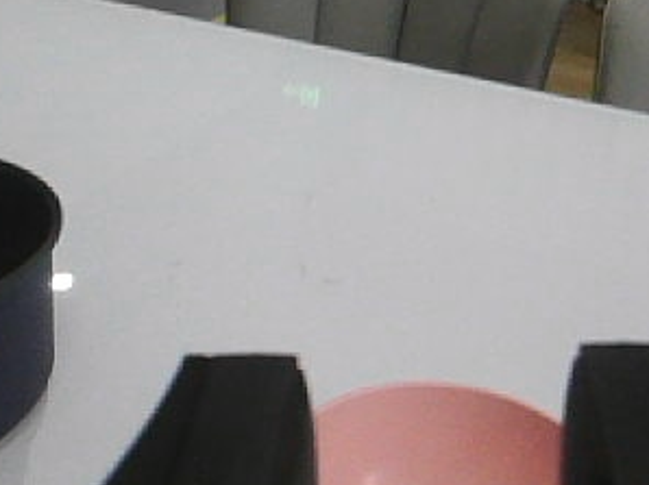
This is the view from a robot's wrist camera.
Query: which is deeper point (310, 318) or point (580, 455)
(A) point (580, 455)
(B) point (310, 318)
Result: (B)
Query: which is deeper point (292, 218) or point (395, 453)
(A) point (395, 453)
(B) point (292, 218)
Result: (B)
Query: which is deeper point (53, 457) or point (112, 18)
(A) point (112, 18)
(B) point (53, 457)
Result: (A)
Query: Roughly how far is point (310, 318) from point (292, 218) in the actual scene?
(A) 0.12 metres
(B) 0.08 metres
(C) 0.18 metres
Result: (A)
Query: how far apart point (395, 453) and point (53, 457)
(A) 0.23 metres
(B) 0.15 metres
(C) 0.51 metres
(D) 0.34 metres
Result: (B)
